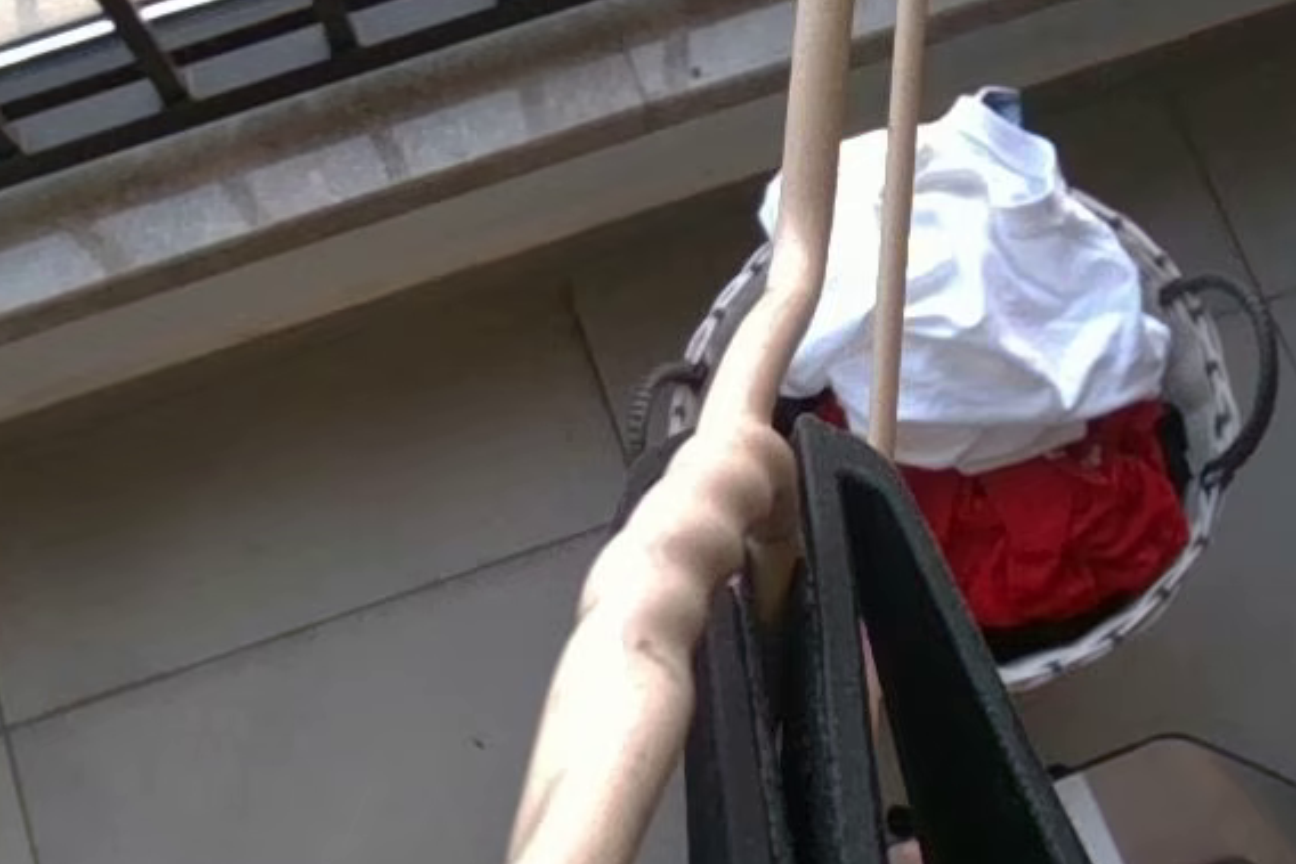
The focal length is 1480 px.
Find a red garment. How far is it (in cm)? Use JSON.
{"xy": [1068, 523], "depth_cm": 98.8}
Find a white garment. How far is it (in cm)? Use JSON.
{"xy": [989, 286], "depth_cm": 92.9}
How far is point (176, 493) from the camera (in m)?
1.405
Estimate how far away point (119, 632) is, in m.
1.388
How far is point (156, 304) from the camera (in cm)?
129.0
